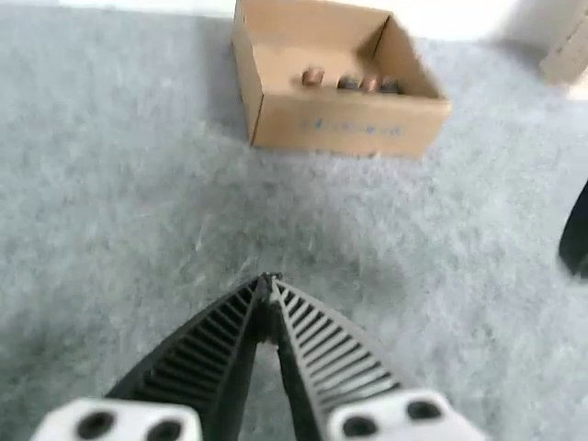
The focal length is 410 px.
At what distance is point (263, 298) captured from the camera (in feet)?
0.39

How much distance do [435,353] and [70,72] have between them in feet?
1.10

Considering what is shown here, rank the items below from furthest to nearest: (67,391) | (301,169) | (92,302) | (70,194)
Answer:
(301,169), (70,194), (92,302), (67,391)

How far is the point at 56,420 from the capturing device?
0.235 feet

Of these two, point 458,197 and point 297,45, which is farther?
point 297,45

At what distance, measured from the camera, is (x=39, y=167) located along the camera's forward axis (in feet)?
0.87

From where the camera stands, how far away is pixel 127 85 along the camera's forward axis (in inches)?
13.14

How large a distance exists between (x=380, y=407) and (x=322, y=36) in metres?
0.41

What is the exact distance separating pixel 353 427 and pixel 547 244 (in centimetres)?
32.0

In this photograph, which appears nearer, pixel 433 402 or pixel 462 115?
pixel 433 402

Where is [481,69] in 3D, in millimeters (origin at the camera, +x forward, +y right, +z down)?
(494, 222, -178)

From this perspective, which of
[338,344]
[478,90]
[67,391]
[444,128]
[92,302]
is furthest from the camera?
[478,90]

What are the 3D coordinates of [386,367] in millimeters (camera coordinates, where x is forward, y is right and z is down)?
(89, 19, 32)

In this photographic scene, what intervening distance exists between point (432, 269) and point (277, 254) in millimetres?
109

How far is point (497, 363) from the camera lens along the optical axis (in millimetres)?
255

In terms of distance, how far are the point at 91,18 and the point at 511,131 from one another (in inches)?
16.47

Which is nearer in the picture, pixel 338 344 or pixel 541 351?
pixel 338 344

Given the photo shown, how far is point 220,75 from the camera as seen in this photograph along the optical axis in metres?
0.37

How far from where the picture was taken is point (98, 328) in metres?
0.21

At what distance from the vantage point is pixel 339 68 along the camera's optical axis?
0.42 m

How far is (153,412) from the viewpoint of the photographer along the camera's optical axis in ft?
0.25

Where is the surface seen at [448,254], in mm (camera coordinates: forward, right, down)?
(300, 111, 26)

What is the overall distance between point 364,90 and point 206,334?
1.086 ft
